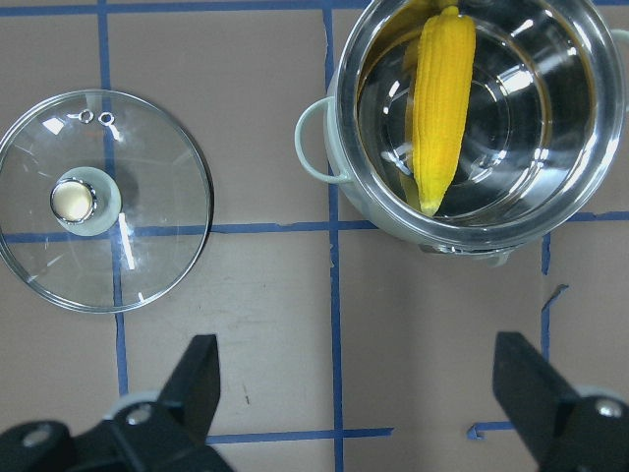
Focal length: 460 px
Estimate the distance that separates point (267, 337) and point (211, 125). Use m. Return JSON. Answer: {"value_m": 0.238}
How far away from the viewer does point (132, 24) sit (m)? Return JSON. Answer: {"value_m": 0.480}
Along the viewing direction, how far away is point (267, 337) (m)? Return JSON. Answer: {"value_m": 0.507}
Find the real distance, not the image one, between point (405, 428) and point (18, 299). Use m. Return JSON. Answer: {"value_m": 0.448}
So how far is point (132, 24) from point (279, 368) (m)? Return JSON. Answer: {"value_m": 0.400}
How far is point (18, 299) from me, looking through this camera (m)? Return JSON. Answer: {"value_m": 0.494}
